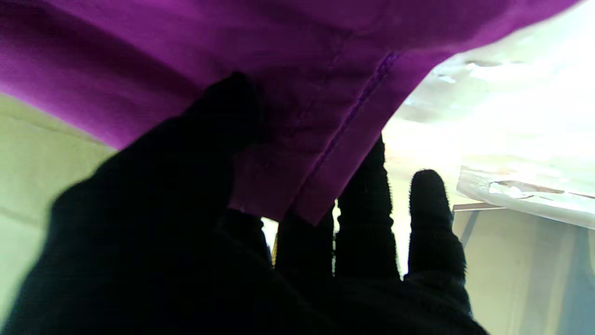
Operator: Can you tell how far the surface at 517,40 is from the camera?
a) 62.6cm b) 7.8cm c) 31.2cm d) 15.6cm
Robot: b
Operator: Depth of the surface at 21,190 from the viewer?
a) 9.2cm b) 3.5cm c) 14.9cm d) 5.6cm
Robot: c
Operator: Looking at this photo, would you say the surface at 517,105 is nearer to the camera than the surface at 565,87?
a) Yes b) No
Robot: b
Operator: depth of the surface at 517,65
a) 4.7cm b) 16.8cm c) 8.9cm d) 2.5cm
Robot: c
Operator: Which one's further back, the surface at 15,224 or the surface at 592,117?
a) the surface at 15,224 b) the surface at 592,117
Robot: a
